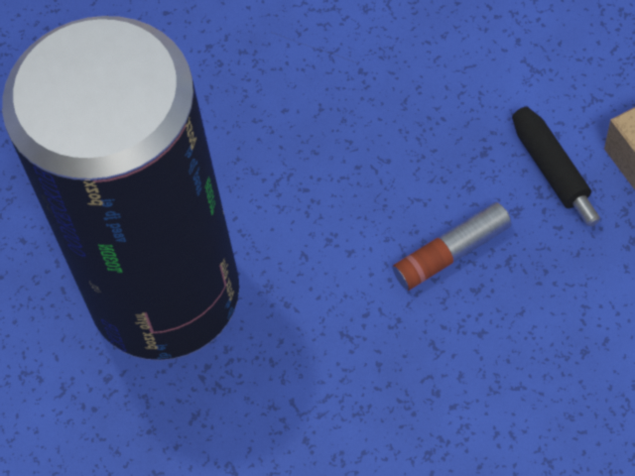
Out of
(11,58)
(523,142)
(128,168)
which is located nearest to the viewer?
(128,168)

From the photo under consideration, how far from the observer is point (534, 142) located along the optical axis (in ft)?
1.788

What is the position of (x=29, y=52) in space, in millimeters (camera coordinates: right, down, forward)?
(-80, -52, 425)

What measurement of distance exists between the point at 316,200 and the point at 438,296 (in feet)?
0.189

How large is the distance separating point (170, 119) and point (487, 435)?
16.6 centimetres

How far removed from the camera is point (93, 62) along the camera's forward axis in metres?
0.421

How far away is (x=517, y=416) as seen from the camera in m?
0.508

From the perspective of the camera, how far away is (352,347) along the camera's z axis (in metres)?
0.523

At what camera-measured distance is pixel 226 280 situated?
19.88 inches

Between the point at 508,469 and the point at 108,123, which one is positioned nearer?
the point at 108,123

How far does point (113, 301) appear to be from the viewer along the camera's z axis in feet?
1.579

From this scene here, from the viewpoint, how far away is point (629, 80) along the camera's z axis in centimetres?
56.6

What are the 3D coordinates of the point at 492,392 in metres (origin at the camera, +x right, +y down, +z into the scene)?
(0.059, 0.052, 0.513)

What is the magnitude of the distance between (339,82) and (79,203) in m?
0.174

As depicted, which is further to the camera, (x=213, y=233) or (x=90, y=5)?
(x=90, y=5)

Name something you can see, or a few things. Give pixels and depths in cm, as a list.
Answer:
- can (126, 181): 41.3 cm
- battery (451, 246): 52.7 cm

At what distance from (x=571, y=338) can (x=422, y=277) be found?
55 mm

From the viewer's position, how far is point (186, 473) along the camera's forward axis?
1.659 feet
